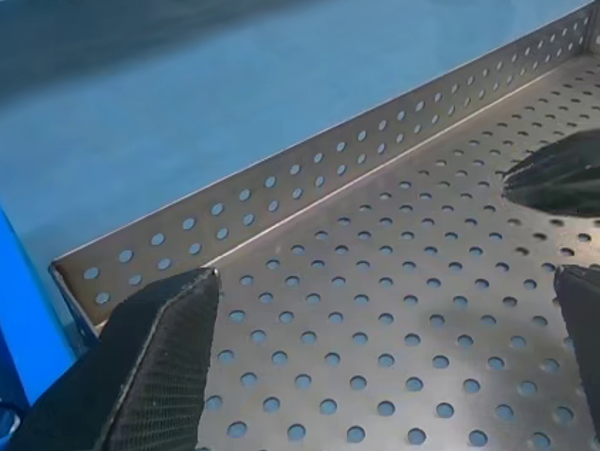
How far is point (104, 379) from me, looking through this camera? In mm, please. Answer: 68 millimetres
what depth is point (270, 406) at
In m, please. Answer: 0.209 metres
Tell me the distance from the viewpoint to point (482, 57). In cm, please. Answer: 33.9 centimetres
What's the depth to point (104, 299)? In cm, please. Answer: 24.4 centimetres
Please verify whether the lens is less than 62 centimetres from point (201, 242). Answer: yes
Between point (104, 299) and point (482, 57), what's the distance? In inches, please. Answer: 10.1 inches
